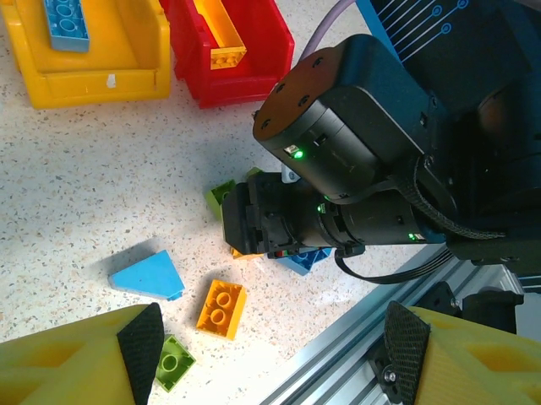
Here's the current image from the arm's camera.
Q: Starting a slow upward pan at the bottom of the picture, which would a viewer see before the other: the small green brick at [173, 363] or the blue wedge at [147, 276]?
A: The small green brick
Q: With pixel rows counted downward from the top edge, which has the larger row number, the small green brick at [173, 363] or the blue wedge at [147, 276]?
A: The small green brick
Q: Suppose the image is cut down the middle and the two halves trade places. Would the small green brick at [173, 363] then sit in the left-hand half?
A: No
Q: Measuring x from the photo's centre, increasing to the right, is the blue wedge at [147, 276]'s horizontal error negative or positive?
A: Negative
